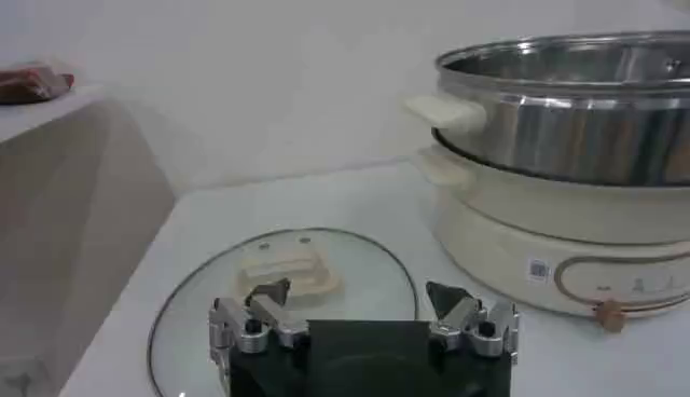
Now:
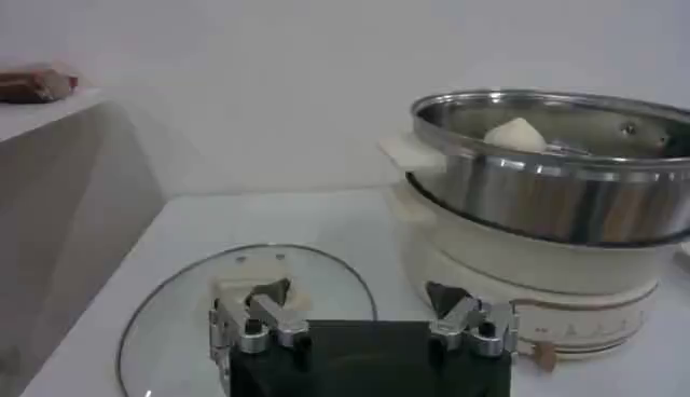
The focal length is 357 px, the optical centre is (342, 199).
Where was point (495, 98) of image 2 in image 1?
[525, 49]
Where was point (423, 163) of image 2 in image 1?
[459, 116]
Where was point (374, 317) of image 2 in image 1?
[414, 293]
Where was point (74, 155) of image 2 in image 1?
[79, 159]
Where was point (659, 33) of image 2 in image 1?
out of view
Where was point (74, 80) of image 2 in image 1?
[71, 78]
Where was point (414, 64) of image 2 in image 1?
[424, 26]
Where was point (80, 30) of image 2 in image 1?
[70, 24]
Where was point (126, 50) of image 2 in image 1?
[120, 40]
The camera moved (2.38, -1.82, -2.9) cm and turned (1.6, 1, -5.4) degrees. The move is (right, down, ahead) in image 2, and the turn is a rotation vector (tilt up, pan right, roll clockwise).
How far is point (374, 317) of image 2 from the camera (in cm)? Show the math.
In image 1: (414, 293)
Lens distortion: small
Corrected for the turn = (414, 293) rotated by (-1.6, -1, 5.4) degrees = (398, 310)
Shift in x = 398 - 374 = 24 px
Pixels from centre = 398 - 342 = 56 px
Depth = (focal length × move right - pixels from centre × move ahead) / shift = (357 × 2.38 - 56 × (-2.9)) / 24 = (849.66 - (-162.4)) / 24 = 1012.06 / 24 = 42.2 cm
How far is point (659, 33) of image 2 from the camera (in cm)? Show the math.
In image 1: out of view, so can't triangulate
Estimated depth ≈ 61.4 cm
